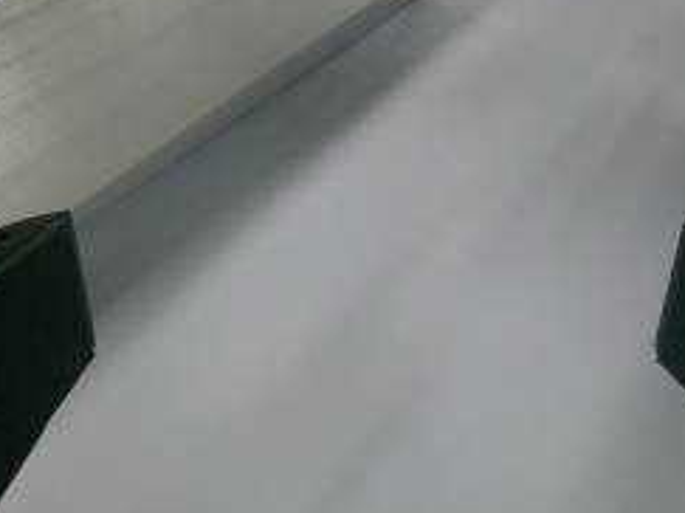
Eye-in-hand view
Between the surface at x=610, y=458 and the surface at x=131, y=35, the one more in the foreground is the surface at x=610, y=458.
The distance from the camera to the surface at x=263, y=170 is twenty-seven centimetres.
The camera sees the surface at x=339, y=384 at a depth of twenty-one centimetres.
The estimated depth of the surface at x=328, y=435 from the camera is twenty centimetres.
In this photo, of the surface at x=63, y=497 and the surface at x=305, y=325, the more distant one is the surface at x=305, y=325.
